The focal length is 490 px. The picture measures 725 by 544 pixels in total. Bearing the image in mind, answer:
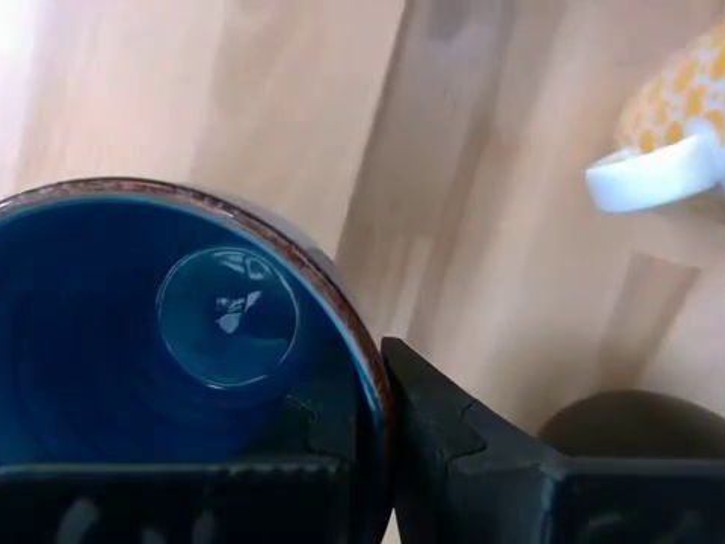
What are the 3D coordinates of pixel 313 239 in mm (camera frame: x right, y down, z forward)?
(-21, -14, 207)

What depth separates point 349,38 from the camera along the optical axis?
0.643ft

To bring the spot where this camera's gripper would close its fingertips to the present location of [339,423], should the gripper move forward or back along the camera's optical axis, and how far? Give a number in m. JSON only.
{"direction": "back", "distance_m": 0.043}

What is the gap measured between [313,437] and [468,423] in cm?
2.2

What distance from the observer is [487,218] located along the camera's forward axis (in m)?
0.247

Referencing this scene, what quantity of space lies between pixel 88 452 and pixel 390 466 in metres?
0.086

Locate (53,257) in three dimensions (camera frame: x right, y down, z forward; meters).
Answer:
(-0.072, -0.003, 0.108)

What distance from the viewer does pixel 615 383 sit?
254mm

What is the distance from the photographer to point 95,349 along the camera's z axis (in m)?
0.129

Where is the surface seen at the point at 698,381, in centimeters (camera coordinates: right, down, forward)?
(16.5, 5.4, 25.0)

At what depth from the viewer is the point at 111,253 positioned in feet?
0.397

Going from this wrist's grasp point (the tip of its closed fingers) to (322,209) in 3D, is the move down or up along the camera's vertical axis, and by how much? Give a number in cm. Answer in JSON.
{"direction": "up", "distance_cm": 4.6}

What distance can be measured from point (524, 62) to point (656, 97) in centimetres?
6.7

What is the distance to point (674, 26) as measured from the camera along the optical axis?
9.05 inches

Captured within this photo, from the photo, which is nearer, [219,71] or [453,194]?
[219,71]

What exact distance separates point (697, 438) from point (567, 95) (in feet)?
0.508

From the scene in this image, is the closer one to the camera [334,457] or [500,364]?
[334,457]

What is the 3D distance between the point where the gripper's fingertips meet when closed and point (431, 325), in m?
0.150

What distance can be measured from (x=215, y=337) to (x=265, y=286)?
2.3cm

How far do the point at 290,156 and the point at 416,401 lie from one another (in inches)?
5.93

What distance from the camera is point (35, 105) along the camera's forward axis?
0.209m

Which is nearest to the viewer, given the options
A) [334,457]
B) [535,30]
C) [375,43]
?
[334,457]

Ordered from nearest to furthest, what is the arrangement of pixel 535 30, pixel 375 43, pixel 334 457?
pixel 334 457 < pixel 375 43 < pixel 535 30

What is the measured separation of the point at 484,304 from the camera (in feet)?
0.828

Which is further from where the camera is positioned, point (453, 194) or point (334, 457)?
point (453, 194)

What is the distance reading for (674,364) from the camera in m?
0.250

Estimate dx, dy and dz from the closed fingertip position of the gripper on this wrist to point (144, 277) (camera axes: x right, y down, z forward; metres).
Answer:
(-0.065, -0.019, 0.027)
